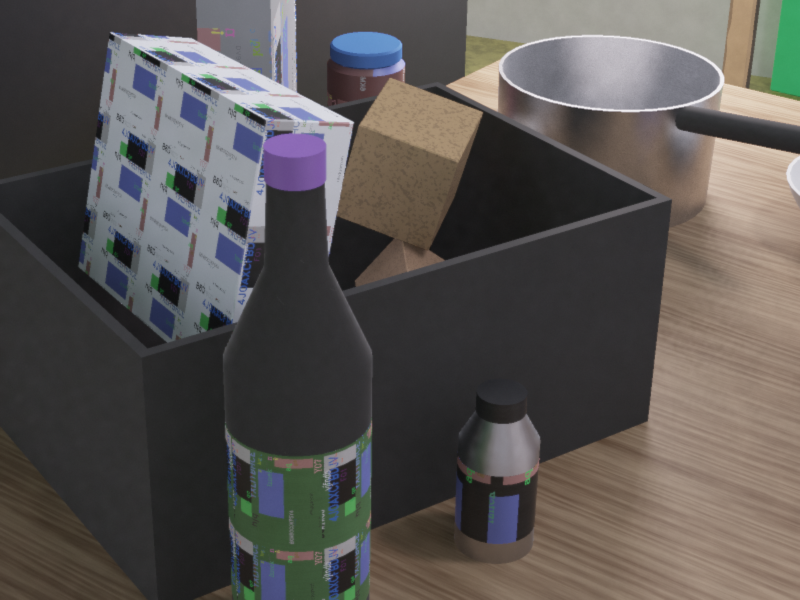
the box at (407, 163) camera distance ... 1040 mm.
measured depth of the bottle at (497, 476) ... 920 mm.
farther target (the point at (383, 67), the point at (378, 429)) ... The point at (383, 67).
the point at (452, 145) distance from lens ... 1044 mm.
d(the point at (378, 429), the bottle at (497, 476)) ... 79 mm.
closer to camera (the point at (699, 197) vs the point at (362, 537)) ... The point at (362, 537).
